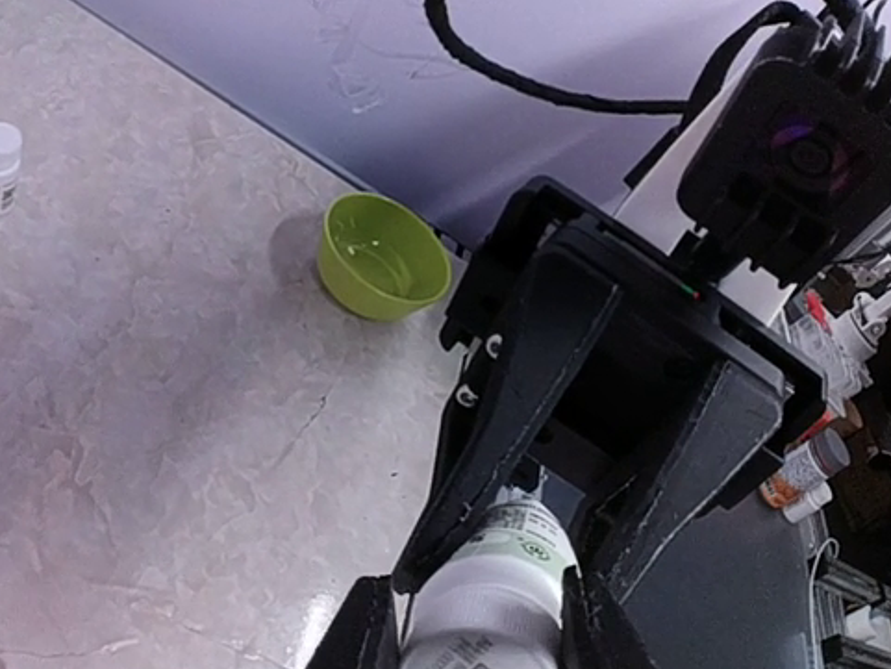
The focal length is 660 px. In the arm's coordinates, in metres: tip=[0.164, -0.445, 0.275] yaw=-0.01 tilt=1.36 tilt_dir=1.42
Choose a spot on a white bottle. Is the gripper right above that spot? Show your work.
White bottle: pixel (486, 625)
Where the gripper would land: (476, 602)
Offset right in the image ≈ -0.004 m
Offset up in the image ≈ -0.007 m
Image right, in the arm's axes = (cos(yaw), sin(yaw)) = (cos(-0.01), sin(-0.01)) = (1.000, -0.010)
Image up, in the arm's axes = (-sin(yaw), cos(yaw)) = (0.010, 1.000)
Move = offset right × image right + offset up × image up = -0.004 × (1.000, -0.010) + (-0.007) × (0.010, 1.000) = (-0.004, -0.007) m
Goal = tip + move = (0.164, -0.445) + (-0.004, -0.007) = (0.160, -0.452) m
Distance to move = √((-0.004)² + (-0.007)²) = 0.008 m
Lined up (within 0.02 m)? 0.008 < 0.02, so yes
